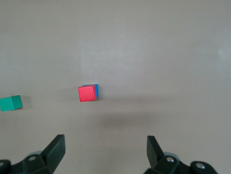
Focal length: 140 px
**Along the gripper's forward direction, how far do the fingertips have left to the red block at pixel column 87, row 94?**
About 305 millimeters.

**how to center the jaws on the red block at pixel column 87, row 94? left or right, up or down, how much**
82 millimeters left / 2 millimeters up.

